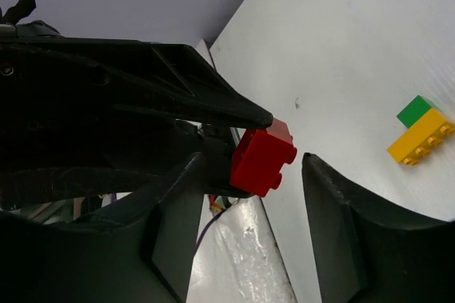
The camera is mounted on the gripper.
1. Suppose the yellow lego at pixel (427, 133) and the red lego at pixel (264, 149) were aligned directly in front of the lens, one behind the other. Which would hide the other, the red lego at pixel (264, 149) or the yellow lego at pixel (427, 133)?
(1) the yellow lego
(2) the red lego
(2) the red lego
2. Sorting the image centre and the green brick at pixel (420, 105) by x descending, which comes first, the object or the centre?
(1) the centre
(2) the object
(2) the object
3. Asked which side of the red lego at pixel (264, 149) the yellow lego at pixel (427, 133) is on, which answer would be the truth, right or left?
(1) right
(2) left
(1) right
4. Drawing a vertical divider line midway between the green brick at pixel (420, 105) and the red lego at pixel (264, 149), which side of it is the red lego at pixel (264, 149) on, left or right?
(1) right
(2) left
(2) left
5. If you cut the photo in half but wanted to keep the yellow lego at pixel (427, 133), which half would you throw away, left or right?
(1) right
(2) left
(2) left
